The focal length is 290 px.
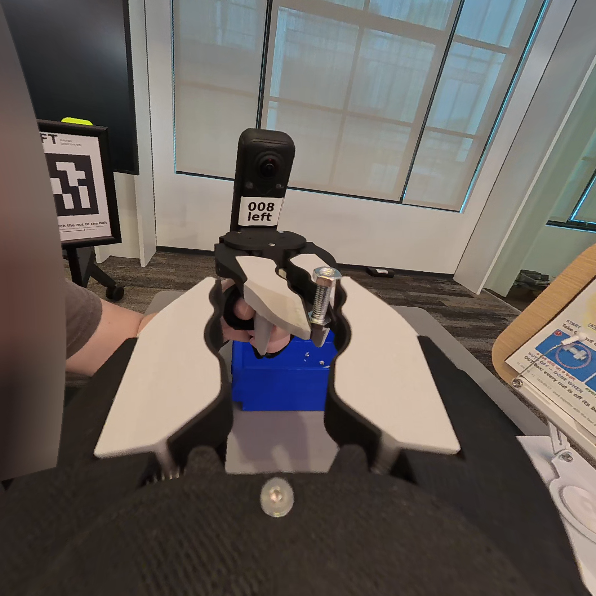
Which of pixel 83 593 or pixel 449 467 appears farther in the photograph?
pixel 449 467

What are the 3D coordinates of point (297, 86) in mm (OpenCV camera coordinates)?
(-23, -1815, 2469)

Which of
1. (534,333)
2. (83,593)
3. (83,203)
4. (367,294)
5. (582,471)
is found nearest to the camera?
(83,593)

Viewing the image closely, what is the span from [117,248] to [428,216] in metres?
3.10

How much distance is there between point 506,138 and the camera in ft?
9.58

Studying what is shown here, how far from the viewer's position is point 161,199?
2597 millimetres

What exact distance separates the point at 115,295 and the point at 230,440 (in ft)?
6.30

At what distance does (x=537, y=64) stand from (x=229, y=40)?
2.67 meters

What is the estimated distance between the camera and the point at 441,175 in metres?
3.06

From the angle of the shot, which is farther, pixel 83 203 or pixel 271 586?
pixel 83 203

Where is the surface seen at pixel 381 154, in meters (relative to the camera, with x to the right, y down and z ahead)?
(0.793, -1.402, 2.862)

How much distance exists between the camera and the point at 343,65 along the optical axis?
2464 millimetres

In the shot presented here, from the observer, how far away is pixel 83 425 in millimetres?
63

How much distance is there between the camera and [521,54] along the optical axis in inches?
105.07

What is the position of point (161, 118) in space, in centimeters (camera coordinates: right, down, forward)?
(-113.4, -148.5, 230.9)

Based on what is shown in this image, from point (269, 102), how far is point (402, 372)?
2967 millimetres

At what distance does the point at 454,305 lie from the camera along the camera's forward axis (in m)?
2.88

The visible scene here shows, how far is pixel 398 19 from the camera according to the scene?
238.8cm

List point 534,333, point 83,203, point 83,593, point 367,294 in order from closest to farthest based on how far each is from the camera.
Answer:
point 83,593, point 367,294, point 534,333, point 83,203

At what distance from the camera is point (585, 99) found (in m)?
2.60

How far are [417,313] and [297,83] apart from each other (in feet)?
8.19

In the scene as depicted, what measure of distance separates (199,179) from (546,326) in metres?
2.74
